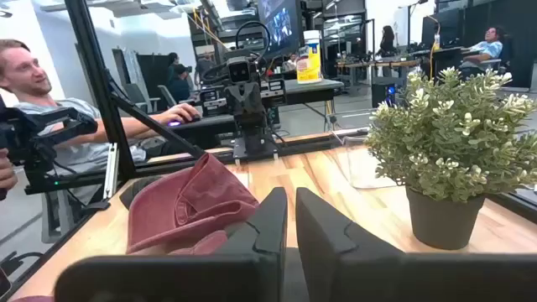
Should the hand be moved left or right to match up with the maroon hat located at (198,200)? -> left
Does pointing the jaws straight at the maroon hat located at (198,200) require an upward or a downward shift in the gripper camera image? -> down
how far do I still have to push forward to be even with the maroon hat located at (198,200) -> 31.7 cm
